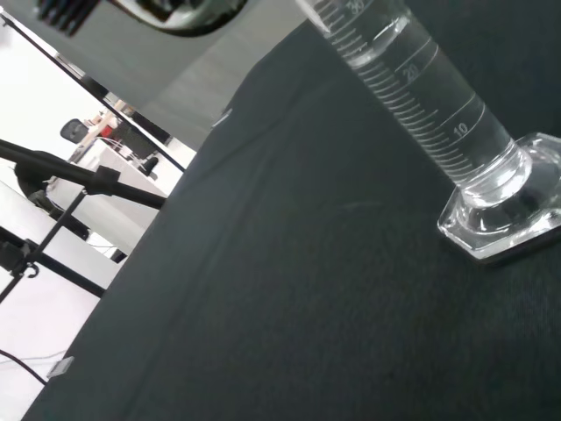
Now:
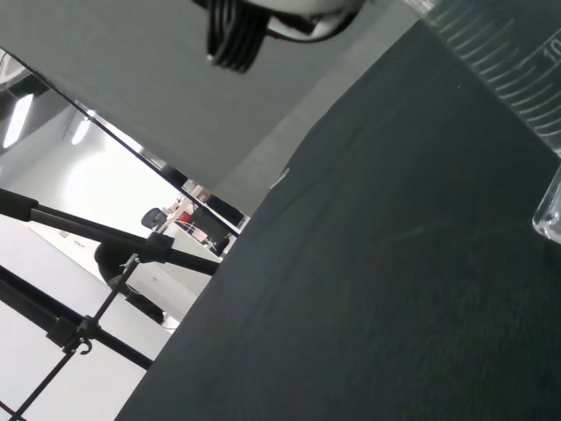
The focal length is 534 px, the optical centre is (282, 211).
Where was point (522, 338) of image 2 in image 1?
[419, 300]
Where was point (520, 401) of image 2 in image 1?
[414, 341]
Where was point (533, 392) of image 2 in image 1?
[422, 336]
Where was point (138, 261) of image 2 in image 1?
[85, 193]
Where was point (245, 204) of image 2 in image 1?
[176, 126]
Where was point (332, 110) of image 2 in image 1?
[274, 53]
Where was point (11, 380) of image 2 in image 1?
out of view
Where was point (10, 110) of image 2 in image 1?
out of view
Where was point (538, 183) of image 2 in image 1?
[442, 185]
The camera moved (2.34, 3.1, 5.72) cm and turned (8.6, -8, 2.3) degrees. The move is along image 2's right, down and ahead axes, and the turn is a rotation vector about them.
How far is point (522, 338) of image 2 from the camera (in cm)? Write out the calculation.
Match in image 1: (419, 300)
Lens distortion: small
With the camera's turn undone = (419, 300) rotated by (-8.6, 8, -2.3) degrees = (515, 384)
Parallax in y = 384 - 338 = 46 px
Pixels from centre = 384 - 211 = 173 px
Depth = (focal length * move down - pixels from centre * move ahead) / parallax = (534 * 3.1 - 173 * 5.72) / 46 = (1655.4 - 989.56) / 46 = 665.84 / 46 = 14.5 cm
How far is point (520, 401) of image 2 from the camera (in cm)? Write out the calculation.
Match in image 1: (414, 341)
Lens distortion: small
With the camera's turn undone = (414, 341) rotated by (-8.6, 8, -2.3) degrees = (513, 431)
Parallax in y = 431 - 401 = 30 px
Pixels from centre = 431 - 211 = 220 px
Depth = (focal length * move down - pixels from centre * move ahead) / parallax = (534 * 3.1 - 220 * 5.72) / 30 = (1655.4 - 1258.4) / 30 = 397 / 30 = 13.2 cm
